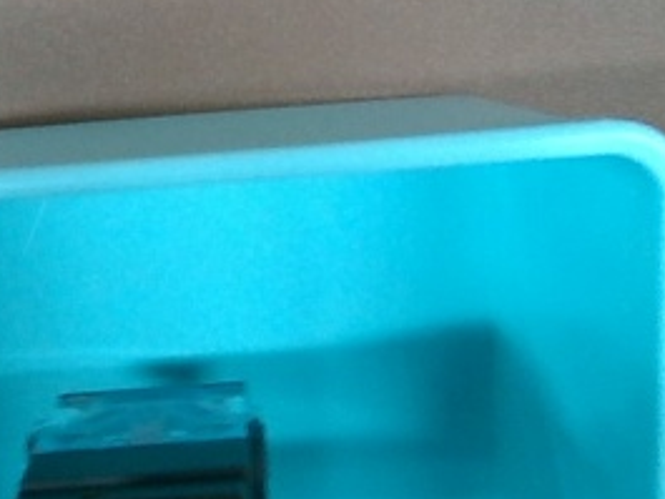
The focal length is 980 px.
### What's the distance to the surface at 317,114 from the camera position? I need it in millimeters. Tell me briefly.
Estimated at 151 mm.

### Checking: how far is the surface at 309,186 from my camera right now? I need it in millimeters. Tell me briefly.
It's about 173 mm away.

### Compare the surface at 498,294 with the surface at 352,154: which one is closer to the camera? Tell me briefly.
Should be the surface at 352,154.

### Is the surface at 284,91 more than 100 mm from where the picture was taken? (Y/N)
Y

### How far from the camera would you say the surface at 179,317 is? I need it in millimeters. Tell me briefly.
180 mm from the camera.

